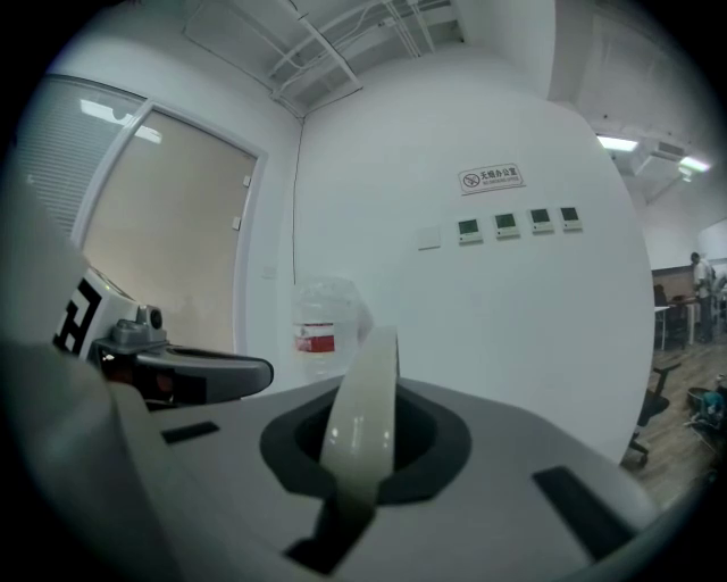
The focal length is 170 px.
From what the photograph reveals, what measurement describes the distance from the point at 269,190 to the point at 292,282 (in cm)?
71.9

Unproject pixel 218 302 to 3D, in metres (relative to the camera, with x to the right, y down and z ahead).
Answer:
(-0.830, 0.073, 0.788)

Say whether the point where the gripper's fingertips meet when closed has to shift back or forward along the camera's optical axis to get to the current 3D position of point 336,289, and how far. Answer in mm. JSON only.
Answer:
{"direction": "forward", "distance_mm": 463}

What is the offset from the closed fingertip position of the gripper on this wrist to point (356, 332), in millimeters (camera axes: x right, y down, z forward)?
(-33, 112, 546)

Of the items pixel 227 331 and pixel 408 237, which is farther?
pixel 227 331

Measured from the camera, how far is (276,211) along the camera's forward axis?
1073 millimetres

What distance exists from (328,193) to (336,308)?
731 millimetres

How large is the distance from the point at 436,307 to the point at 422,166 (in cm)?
61.8

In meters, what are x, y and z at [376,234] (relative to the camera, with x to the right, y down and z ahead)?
(0.045, -0.244, 0.736)

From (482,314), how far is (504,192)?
0.460 metres

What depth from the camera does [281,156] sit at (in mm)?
1099

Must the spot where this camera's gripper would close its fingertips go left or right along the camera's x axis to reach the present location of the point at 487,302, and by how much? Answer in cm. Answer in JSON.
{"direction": "right", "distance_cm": 41.3}

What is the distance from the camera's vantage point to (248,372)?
0.335 ft

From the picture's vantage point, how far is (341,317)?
577 mm

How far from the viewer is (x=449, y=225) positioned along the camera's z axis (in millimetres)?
585

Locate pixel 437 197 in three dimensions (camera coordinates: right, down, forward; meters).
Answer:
(0.287, -0.373, 0.611)

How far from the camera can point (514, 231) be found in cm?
46.6

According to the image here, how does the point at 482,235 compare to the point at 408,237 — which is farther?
the point at 408,237

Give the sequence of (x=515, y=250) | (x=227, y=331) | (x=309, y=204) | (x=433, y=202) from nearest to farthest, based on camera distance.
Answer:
1. (x=515, y=250)
2. (x=433, y=202)
3. (x=227, y=331)
4. (x=309, y=204)

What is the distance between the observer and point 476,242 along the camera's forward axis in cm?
53.3

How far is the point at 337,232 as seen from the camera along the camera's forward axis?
84.9 cm

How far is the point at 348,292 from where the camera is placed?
1.921 ft

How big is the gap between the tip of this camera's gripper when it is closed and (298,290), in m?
0.505

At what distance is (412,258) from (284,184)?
115.9 centimetres

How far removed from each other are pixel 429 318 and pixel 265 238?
1.082 meters

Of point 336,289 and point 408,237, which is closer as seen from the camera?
point 336,289

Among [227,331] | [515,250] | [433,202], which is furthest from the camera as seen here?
[227,331]
